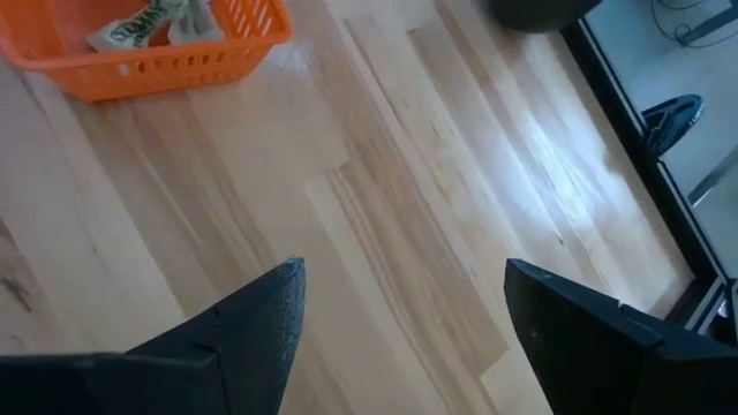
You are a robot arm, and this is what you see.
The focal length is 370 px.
1. lateral/vertical alignment correction for the small orange perforated plastic bin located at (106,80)
left: 13.2 centimetres; up: 5.1 centimetres
2. After a 20 centimetres push forward along its pointing axis, is the end effector still shy of the small orange perforated plastic bin?
no
